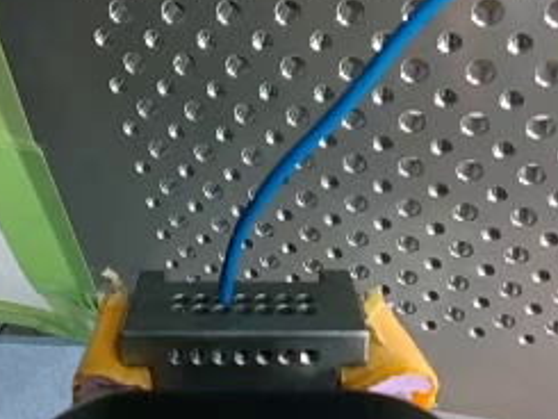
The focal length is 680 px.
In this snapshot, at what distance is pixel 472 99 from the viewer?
23.5 centimetres

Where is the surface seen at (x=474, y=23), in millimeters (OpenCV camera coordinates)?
(60, -57, 217)

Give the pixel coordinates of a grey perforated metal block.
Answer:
(242, 324)

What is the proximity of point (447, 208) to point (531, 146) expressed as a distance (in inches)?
1.61

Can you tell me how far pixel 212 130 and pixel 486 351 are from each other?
0.539ft

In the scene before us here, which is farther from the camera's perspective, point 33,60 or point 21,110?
point 21,110

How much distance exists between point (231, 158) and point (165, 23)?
0.201ft

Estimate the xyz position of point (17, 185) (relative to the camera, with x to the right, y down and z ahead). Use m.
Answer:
(-0.126, -0.012, 0.323)

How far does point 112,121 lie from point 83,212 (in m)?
0.065

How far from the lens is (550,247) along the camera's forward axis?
27.2 centimetres

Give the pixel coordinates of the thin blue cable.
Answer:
(338, 119)

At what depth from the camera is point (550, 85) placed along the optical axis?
226 mm

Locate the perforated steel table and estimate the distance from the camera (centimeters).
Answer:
[543, 212], 26.1 centimeters

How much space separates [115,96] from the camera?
10.64 inches

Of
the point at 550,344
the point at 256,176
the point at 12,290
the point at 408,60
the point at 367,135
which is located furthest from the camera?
the point at 12,290

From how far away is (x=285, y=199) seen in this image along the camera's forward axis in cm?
28.7

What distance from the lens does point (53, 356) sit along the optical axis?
424mm

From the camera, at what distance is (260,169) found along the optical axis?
0.278 meters

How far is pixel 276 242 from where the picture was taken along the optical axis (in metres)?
0.306

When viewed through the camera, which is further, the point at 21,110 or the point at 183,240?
the point at 183,240
